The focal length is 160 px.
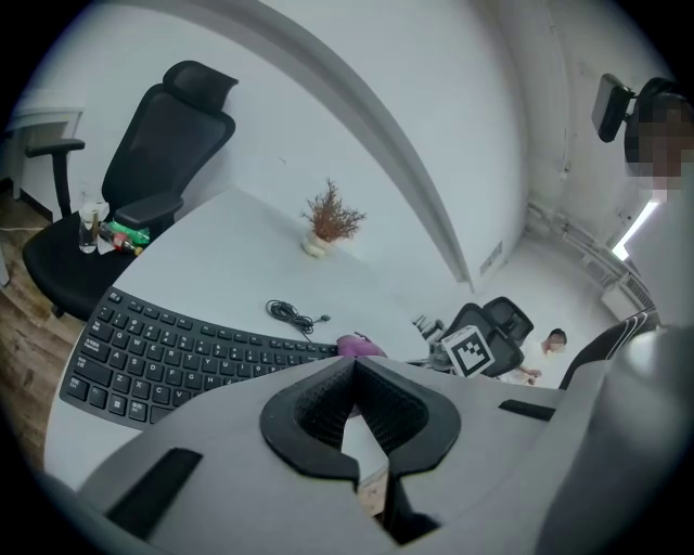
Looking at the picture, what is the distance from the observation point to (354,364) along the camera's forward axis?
0.330 ft

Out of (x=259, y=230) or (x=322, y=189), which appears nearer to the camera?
(x=259, y=230)

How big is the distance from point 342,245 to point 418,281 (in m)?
1.07

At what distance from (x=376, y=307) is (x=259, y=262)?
476 mm

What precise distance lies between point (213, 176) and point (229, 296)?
0.77 metres

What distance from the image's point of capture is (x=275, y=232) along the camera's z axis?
0.57m

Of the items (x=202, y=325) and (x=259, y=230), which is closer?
(x=202, y=325)

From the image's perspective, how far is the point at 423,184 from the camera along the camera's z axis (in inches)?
39.24

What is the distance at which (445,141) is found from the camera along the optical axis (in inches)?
29.05

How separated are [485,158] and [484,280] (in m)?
2.14

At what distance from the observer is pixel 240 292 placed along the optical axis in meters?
0.26

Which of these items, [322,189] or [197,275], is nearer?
[197,275]

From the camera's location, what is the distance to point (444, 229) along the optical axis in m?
1.42

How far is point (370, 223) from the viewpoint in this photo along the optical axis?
1.09 metres

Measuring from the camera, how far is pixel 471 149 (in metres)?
0.82

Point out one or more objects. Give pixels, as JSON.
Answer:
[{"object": "keyboard", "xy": [164, 352]}]

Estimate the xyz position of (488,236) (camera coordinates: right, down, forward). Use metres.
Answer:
(1.669, -0.483, 1.603)

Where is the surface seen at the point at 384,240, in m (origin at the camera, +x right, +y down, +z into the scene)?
(0.264, -0.283, 1.226)
